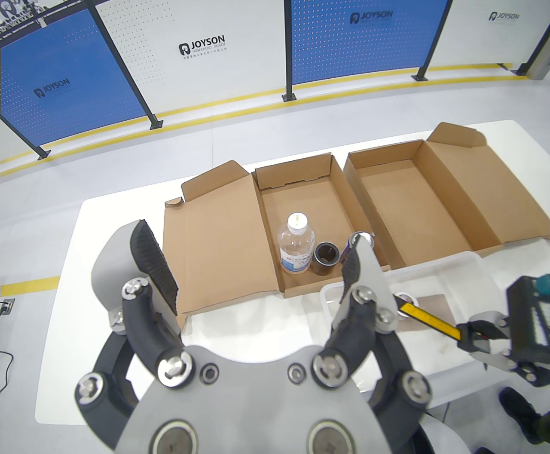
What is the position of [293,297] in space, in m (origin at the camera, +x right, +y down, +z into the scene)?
(0.071, 0.146, 0.439)

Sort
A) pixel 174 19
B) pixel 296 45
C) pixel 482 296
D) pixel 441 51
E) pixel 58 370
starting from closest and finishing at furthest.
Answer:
pixel 482 296
pixel 58 370
pixel 174 19
pixel 296 45
pixel 441 51

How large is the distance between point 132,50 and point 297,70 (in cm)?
152.4

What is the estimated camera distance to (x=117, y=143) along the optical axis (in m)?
2.16

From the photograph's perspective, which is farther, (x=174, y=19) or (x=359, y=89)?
(x=359, y=89)

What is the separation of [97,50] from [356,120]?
7.862 feet

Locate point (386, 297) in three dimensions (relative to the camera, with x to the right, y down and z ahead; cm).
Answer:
(5.5, 3.0, 8.8)

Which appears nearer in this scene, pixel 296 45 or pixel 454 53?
pixel 296 45

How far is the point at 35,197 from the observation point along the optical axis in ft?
6.25

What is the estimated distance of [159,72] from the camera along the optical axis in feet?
6.07

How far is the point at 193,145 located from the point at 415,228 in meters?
2.00

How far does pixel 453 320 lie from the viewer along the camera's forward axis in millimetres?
380

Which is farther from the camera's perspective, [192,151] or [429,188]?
[192,151]

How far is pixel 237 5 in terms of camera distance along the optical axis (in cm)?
151.4

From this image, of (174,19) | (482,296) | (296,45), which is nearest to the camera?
(482,296)

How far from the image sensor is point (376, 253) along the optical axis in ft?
1.37

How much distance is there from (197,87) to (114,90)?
0.80 meters

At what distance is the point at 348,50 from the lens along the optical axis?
1.91m

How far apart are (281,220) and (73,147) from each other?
115.29 inches

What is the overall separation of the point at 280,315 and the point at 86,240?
586 mm

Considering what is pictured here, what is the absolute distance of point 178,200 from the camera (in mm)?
567

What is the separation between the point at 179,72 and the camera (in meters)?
1.87

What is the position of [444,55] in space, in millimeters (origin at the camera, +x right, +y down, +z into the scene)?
(2051, -1930, 2042)
